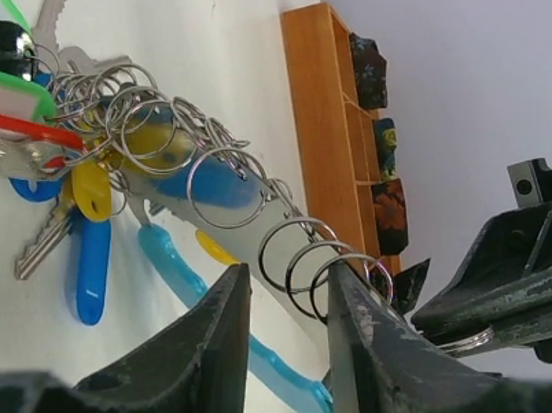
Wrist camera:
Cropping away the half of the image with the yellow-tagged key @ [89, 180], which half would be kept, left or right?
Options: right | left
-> right
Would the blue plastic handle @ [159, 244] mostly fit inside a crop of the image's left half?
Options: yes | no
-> yes
